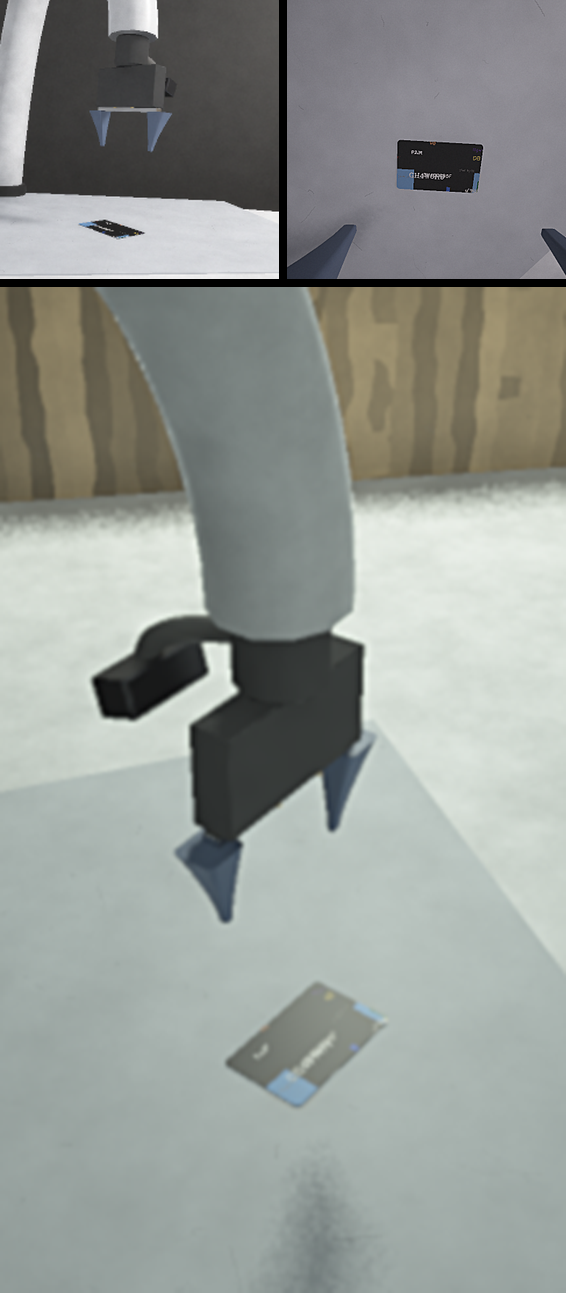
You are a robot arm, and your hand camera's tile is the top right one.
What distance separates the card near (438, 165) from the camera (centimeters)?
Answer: Close to 21.6cm.
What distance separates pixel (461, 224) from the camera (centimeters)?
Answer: Close to 23.5cm.
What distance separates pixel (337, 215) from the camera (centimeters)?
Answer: Close to 23.4cm.
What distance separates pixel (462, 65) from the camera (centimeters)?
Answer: Close to 19.1cm.
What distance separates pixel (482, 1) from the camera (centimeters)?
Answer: Close to 17.7cm.
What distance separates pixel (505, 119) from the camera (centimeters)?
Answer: Close to 20.3cm.
